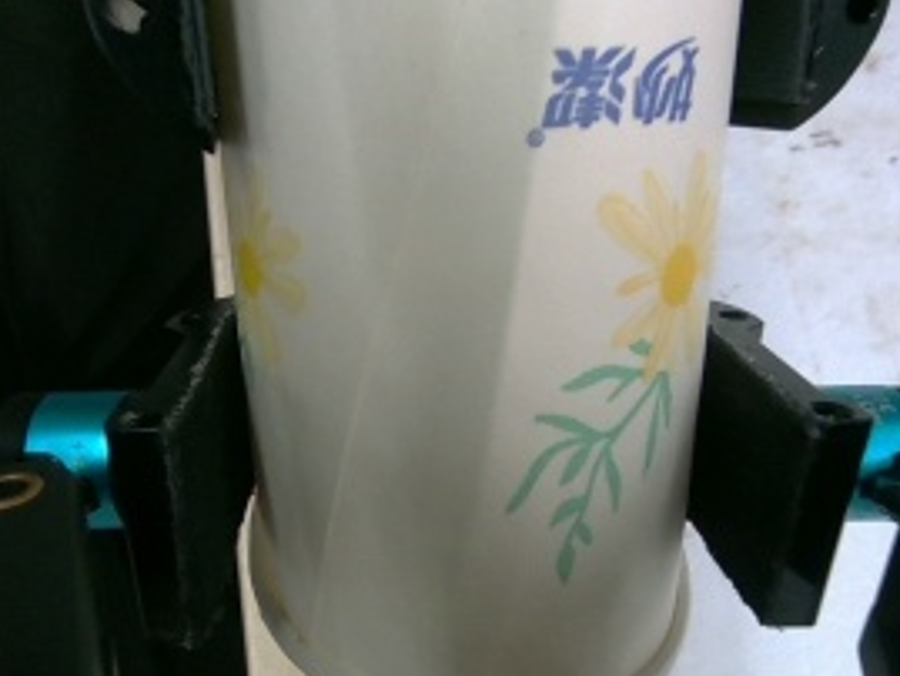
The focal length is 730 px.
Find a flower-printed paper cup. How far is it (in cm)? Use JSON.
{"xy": [473, 128], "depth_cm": 6.9}
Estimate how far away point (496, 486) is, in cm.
8.0
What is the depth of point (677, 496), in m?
0.092
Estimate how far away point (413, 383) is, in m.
0.078
